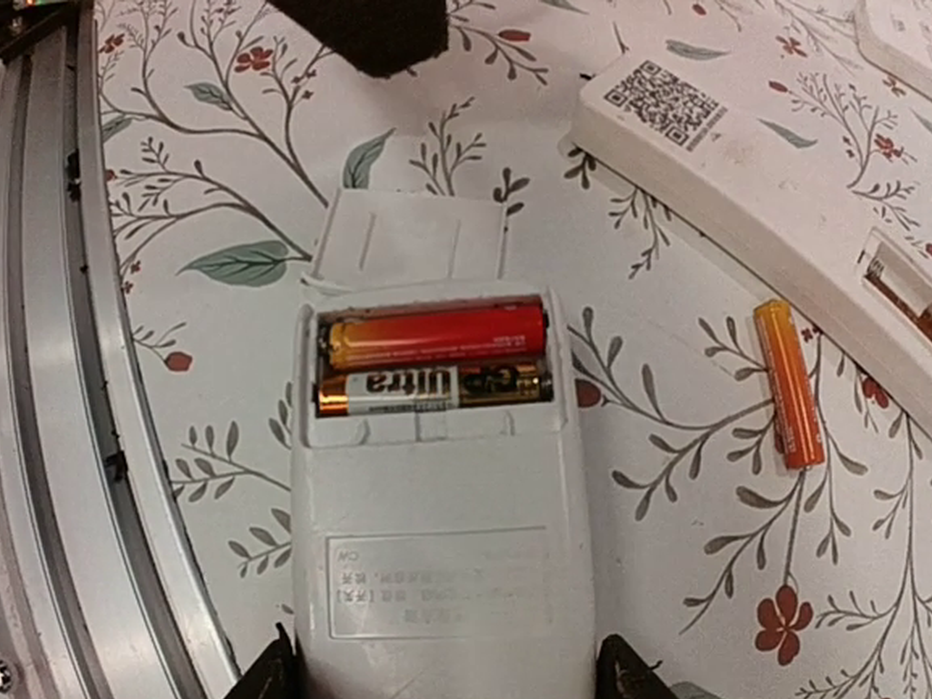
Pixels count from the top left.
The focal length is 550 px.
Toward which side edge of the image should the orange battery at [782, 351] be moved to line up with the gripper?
Left.
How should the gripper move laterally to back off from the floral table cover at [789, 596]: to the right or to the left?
Left.
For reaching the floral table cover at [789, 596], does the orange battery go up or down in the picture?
Down.
